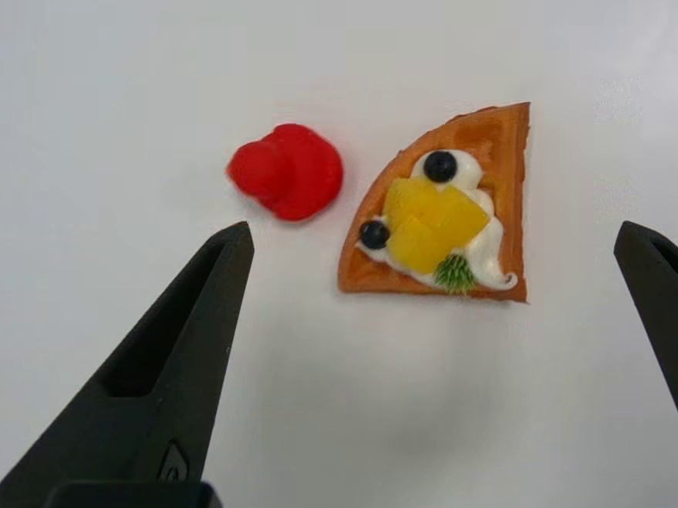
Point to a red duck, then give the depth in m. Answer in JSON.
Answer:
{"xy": [287, 172], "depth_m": 0.231}

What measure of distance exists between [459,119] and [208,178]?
142 mm

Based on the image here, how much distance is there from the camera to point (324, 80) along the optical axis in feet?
0.830

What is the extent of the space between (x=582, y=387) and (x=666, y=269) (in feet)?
0.505

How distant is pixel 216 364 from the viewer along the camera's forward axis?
0.101 meters

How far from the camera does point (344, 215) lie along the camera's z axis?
256mm

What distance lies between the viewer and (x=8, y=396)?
341 mm

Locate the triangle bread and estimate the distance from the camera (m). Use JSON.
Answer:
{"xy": [446, 209], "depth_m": 0.185}

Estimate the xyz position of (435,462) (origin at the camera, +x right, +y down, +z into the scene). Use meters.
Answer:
(0.050, 0.107, 0.250)

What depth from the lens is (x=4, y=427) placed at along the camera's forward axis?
34.4cm

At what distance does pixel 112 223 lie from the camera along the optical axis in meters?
0.303

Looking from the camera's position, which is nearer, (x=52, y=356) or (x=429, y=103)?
(x=429, y=103)

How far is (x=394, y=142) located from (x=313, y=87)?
0.165 ft

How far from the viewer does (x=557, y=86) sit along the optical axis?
8.52 inches

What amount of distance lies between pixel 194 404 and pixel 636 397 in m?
0.209

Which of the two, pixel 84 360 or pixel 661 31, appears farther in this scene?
pixel 84 360

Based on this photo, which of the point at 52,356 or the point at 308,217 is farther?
the point at 52,356

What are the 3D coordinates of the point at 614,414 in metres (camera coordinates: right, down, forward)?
(0.130, 0.076, 0.219)

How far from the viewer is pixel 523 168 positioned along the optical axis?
20.3cm
